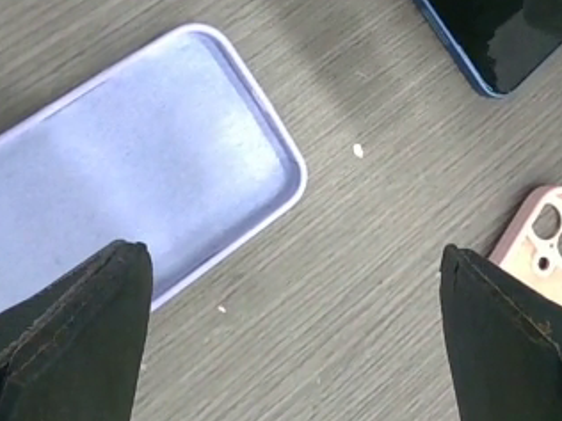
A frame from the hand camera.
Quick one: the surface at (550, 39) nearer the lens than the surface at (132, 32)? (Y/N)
N
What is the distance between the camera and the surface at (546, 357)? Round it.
9 centimetres
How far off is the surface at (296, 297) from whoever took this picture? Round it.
27 centimetres
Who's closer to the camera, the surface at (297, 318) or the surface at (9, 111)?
the surface at (9, 111)
